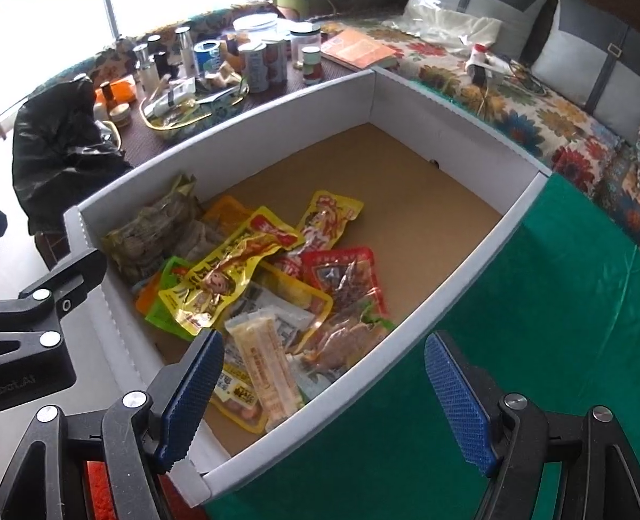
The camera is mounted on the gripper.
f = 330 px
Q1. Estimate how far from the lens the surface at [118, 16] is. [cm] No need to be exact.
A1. 164cm

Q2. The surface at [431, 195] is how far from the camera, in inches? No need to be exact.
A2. 17in

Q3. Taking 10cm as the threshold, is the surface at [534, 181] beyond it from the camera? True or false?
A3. True

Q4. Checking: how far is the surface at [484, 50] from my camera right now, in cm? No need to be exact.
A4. 81cm

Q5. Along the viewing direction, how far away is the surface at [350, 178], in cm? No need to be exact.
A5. 45cm

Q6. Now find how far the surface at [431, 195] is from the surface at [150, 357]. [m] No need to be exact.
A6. 0.39m

